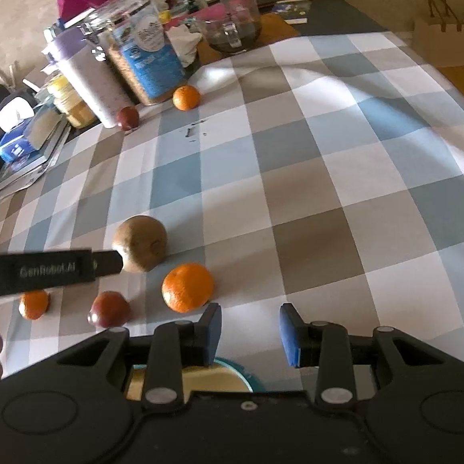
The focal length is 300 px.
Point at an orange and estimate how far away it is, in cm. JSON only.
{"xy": [187, 287], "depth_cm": 21.8}
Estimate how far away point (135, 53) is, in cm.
34.3
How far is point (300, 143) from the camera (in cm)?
29.8
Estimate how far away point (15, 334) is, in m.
0.295
